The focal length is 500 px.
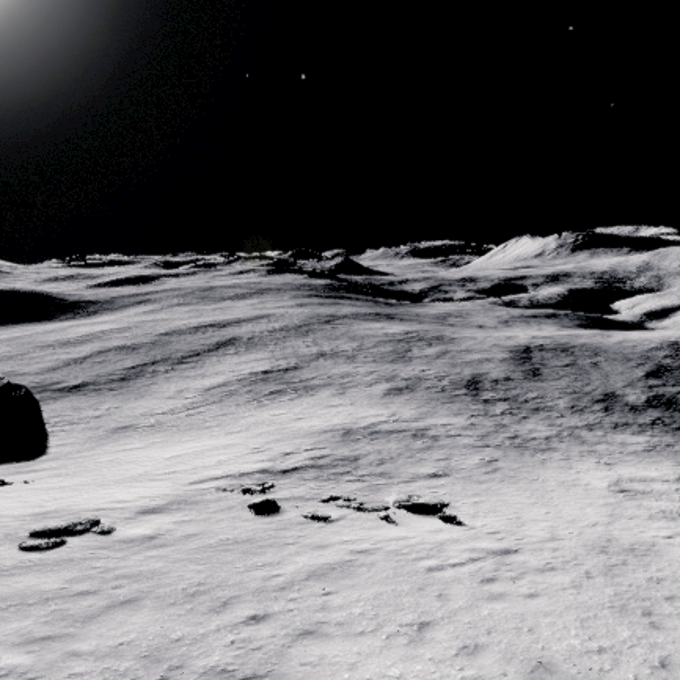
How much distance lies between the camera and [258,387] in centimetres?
5294

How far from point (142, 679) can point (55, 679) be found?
1.37m

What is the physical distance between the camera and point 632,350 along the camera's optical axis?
60070mm

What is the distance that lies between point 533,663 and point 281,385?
45.0 metres

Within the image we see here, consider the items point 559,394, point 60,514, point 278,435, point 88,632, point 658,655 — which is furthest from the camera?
point 559,394

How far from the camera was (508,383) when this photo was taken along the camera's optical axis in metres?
48.6

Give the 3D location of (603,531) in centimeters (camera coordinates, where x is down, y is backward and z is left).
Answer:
(610, -1575, -833)

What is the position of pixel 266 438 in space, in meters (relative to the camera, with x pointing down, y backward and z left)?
(6.43, -32.09, 4.68)

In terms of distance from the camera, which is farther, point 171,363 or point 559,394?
point 171,363

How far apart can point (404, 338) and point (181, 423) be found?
38.2m

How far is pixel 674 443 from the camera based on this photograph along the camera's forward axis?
111 feet

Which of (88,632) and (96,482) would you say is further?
(96,482)

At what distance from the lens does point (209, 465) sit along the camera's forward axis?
26499mm

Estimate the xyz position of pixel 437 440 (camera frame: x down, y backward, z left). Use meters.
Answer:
(6.25, -30.61, -5.97)

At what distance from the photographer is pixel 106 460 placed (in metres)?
30.1

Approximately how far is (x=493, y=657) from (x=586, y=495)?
571 inches

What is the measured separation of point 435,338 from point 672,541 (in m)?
56.8

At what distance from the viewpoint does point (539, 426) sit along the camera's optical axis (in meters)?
36.5

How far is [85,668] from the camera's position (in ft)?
27.6

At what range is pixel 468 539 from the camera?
14.7m

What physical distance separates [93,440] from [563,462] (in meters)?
33.8

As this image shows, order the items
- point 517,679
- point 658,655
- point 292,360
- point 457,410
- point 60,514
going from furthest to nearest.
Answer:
point 292,360, point 457,410, point 60,514, point 658,655, point 517,679

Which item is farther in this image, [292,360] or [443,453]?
[292,360]
